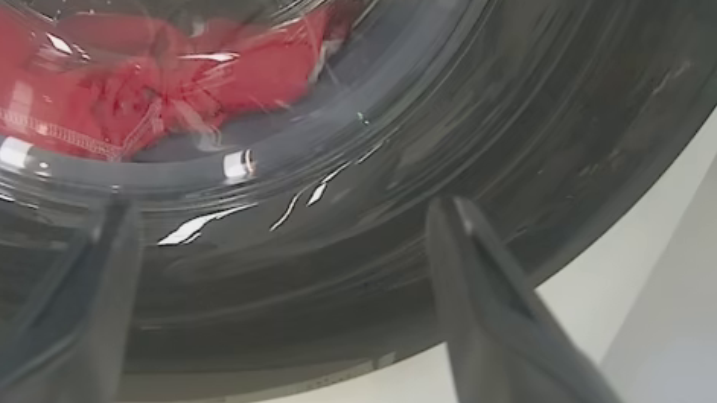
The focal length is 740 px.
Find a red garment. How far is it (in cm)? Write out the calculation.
Pixel: (82, 84)
Edge pixels: (134, 153), (137, 16)
Size in the image = √((137 − 134)² + (153 − 16)²) = 137 px
Physical size ≈ 7.1 cm
Depth = focal length × physical size ÷ size in the image = 740 × 7.1 ÷ 137 = 38.4 cm
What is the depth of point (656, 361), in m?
0.80
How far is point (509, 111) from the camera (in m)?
0.31
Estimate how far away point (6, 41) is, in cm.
36.6
